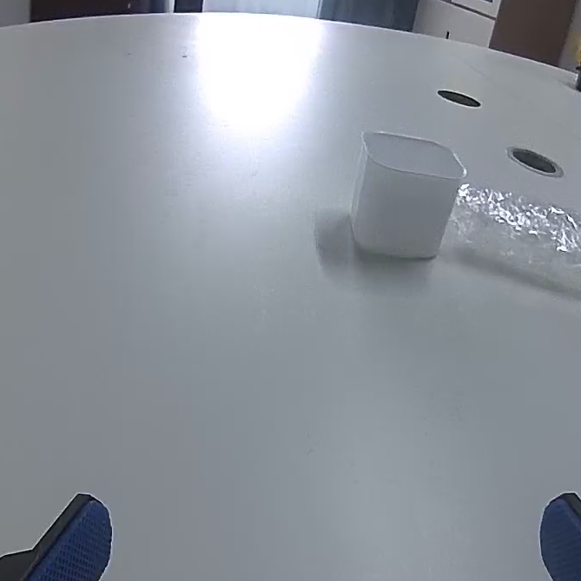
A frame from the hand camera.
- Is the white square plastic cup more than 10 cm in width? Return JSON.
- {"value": false}
